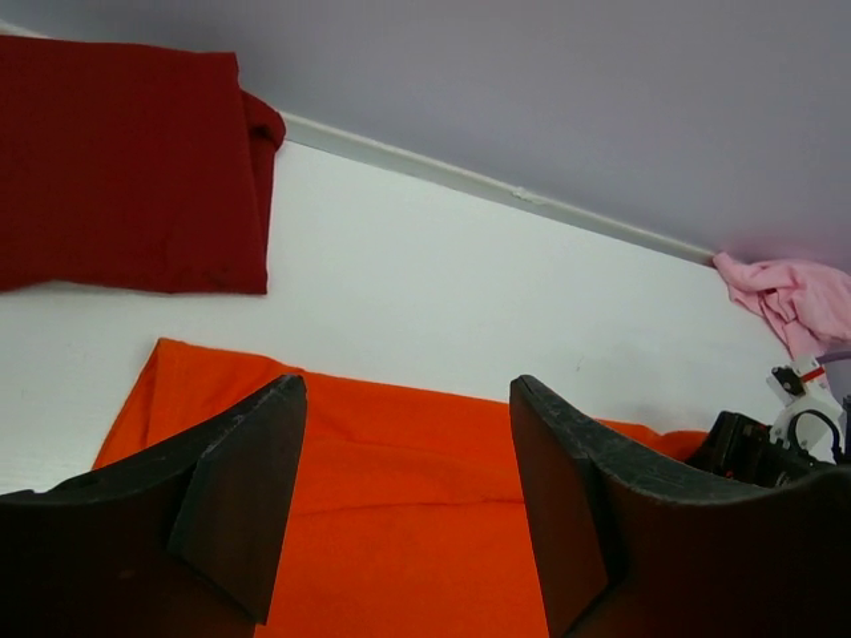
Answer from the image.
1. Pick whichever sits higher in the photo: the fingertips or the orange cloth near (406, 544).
the fingertips
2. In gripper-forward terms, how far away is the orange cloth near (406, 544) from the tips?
1.6 in
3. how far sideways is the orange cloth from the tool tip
left 0.5 in
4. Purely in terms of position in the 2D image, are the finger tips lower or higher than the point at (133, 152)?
lower
